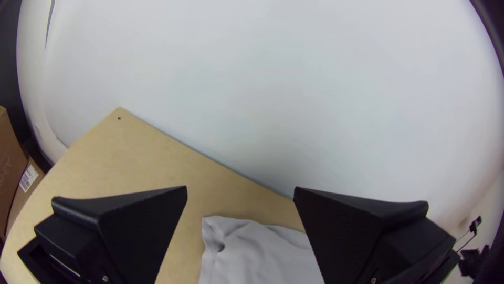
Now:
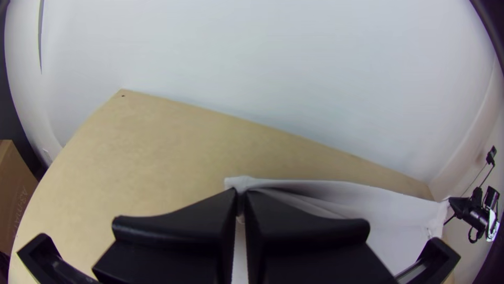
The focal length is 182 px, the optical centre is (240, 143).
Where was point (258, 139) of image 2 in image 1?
[250, 202]
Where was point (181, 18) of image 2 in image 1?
[199, 52]
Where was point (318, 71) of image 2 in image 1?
[331, 147]
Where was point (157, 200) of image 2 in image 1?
hidden
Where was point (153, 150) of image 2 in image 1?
hidden
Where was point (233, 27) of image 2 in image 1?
[256, 81]
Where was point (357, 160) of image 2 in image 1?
hidden
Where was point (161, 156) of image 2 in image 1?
hidden
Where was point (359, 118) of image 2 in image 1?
[355, 191]
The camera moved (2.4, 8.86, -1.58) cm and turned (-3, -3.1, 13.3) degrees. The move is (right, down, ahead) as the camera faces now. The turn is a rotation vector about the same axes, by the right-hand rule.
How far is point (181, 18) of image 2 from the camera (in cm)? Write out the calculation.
Match in image 1: (199, 52)
Lens distortion: too large to triangulate
Depth by eye ≈ 24.4 cm
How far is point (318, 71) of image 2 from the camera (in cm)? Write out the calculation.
Match in image 1: (331, 147)
Lens distortion: too large to triangulate
Depth by eye ≈ 30.2 cm
